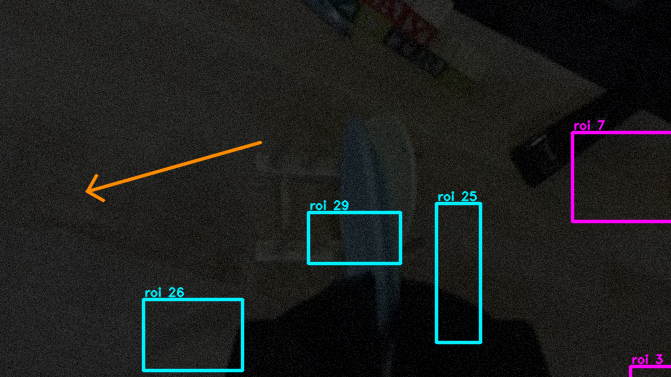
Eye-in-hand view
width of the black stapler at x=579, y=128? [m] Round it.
0.03 m

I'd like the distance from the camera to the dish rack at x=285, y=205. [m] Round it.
0.41 m

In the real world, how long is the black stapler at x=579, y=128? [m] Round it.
0.14 m

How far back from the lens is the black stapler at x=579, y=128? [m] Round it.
0.45 m

